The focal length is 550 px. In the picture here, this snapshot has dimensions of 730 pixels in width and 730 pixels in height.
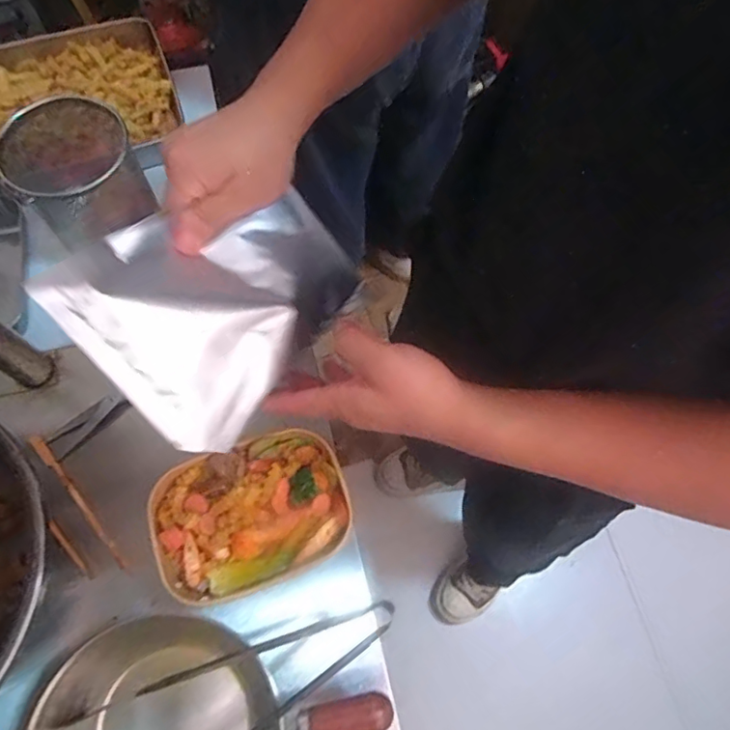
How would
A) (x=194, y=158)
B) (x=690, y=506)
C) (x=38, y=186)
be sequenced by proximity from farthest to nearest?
(x=38, y=186)
(x=194, y=158)
(x=690, y=506)

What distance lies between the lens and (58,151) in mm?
716

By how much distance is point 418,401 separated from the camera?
0.346m

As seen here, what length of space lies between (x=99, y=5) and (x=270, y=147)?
3.148ft

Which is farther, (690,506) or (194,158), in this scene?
(194,158)

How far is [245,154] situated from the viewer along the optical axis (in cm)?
37.5

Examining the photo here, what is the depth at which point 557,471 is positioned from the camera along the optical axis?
0.347 meters

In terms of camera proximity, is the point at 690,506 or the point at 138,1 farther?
the point at 138,1

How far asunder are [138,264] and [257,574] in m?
0.267

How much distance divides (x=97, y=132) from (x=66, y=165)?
0.070m

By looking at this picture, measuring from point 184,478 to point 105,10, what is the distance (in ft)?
3.370

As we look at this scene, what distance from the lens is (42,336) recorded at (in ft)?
2.312

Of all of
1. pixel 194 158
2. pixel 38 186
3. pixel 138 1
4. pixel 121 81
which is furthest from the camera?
pixel 138 1

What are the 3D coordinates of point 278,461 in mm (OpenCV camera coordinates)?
(-77, 85, 491)

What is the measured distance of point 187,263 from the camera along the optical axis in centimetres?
37.6

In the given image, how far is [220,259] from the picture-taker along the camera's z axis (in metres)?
0.388

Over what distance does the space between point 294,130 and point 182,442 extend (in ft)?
0.751

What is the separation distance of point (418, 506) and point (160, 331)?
1.028 metres

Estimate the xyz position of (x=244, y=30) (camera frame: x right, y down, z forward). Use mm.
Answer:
(-202, -562, 927)

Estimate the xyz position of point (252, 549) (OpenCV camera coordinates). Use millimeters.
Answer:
(-94, 154, 461)

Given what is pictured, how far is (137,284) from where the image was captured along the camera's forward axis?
1.130ft

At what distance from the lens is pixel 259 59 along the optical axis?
96.5cm
